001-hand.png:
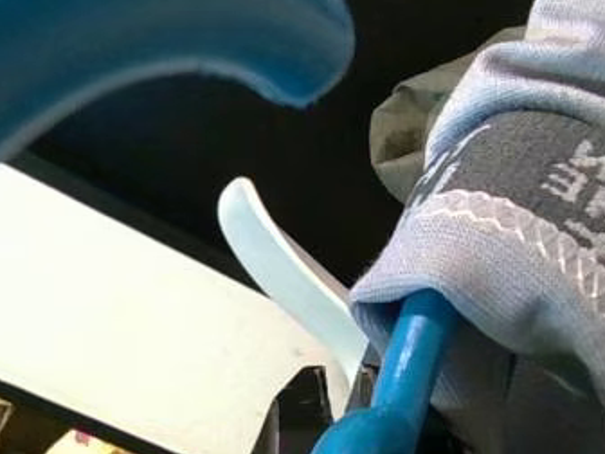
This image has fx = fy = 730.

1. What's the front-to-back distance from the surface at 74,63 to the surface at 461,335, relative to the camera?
2.0 cm.
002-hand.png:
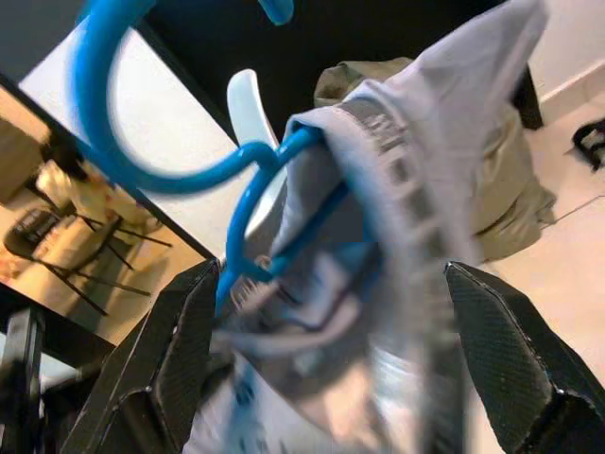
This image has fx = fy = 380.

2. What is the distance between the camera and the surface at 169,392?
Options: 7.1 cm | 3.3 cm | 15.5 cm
7.1 cm
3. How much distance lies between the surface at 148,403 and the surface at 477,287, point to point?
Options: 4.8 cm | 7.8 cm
7.8 cm
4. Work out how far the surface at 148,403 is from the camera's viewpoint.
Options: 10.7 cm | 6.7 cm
6.7 cm
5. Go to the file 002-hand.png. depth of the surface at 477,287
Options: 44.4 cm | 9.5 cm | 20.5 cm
9.5 cm
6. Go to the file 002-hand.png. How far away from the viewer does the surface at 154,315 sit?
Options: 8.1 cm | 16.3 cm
8.1 cm
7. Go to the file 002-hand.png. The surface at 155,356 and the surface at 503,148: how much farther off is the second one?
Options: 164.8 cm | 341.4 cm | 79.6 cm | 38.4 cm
79.6 cm
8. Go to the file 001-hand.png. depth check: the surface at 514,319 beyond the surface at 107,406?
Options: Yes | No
No
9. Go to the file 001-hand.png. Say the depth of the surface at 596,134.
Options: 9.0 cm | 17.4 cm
9.0 cm
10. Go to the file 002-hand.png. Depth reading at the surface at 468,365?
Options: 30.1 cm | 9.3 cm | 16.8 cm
9.3 cm
